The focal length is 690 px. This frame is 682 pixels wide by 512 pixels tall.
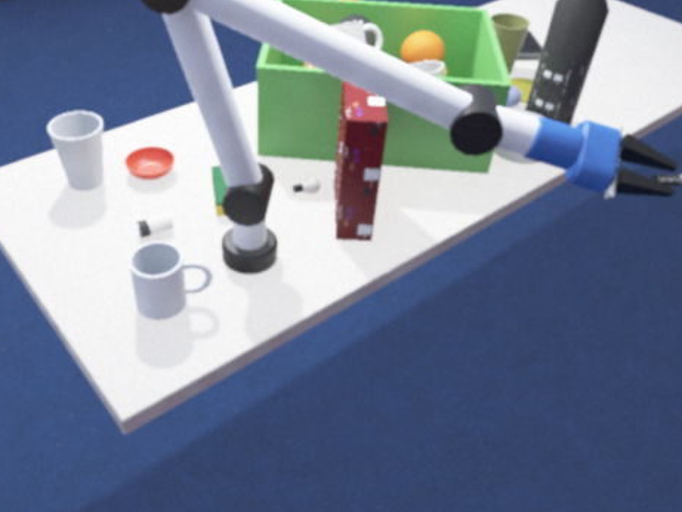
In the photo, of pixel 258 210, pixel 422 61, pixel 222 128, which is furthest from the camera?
pixel 422 61

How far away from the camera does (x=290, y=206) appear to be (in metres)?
1.091

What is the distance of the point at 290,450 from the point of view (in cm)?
148.0

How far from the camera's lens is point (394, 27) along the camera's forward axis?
1.323 meters

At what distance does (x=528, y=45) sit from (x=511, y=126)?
0.830 meters

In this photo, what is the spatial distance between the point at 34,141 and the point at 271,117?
4.772 feet

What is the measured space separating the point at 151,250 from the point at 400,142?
476 millimetres

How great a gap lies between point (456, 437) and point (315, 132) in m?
0.774

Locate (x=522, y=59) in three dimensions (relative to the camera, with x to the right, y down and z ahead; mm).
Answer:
(401, -433, 1532)

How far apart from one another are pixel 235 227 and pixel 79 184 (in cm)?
31.2

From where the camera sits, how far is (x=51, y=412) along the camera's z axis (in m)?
1.494

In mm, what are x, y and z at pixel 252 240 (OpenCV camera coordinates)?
(-123, -22, 944)

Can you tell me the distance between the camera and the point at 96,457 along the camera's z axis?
1425 millimetres

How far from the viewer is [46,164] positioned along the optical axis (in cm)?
112.4

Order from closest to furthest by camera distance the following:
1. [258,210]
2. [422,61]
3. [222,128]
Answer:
[222,128] < [258,210] < [422,61]

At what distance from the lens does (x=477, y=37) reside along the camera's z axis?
4.371ft

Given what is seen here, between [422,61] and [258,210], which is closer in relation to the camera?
[258,210]

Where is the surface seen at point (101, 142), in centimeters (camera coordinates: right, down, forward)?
(-37.4, -17.7, 104.6)

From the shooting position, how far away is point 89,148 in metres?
1.026

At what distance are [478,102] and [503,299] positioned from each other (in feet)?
3.701

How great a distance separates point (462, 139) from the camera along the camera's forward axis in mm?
825
